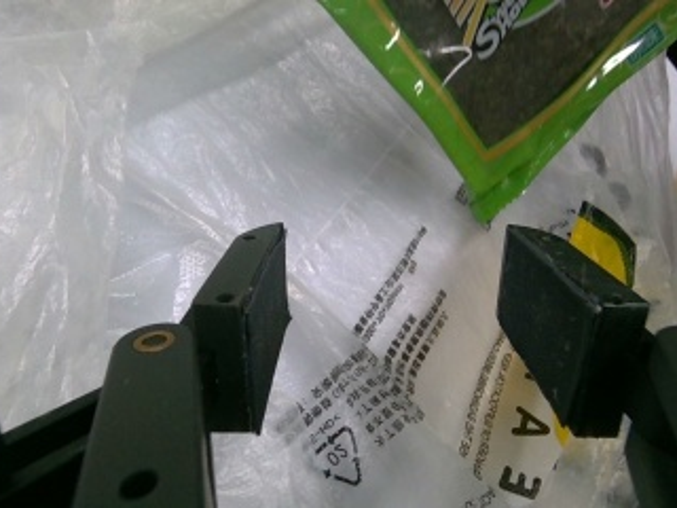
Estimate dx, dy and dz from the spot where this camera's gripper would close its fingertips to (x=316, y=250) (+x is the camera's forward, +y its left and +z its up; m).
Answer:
(0.050, 0.020, 0.003)

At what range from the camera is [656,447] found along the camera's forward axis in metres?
0.064

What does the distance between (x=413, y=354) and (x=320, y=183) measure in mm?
71

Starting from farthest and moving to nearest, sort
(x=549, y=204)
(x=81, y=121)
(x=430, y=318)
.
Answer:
(x=549, y=204), (x=430, y=318), (x=81, y=121)

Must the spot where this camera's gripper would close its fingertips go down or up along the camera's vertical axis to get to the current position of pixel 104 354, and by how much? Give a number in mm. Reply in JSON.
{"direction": "down", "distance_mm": 24}

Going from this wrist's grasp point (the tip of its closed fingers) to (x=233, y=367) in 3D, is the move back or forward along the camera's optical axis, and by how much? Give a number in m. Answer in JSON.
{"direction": "back", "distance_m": 0.037}

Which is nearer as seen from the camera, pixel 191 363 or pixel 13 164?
pixel 191 363

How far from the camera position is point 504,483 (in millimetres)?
158

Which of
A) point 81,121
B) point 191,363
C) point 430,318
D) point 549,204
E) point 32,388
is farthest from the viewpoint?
point 549,204

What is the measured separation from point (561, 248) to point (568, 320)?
0.062 feet

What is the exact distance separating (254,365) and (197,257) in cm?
7.1

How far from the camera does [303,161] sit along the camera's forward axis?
17.0 centimetres

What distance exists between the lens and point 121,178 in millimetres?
136

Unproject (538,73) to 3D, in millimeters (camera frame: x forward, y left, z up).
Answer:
(137, -60, 55)

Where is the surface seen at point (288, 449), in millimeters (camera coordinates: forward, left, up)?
(133, 14, -57)

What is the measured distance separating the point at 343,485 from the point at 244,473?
31 millimetres

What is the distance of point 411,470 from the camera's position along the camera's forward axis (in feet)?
0.463

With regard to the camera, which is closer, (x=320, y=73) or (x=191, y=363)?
(x=191, y=363)

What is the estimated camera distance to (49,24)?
0.138 meters

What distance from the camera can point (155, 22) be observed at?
0.499 ft

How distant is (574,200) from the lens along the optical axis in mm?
225

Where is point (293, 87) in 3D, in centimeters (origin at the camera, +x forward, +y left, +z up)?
(17.8, 1.8, 6.4)

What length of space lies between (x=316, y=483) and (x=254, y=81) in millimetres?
138

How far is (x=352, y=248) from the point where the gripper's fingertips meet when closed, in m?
0.057

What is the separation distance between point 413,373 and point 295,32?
14.2 centimetres

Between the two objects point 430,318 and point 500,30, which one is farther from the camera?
point 430,318

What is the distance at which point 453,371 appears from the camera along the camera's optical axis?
17.1cm
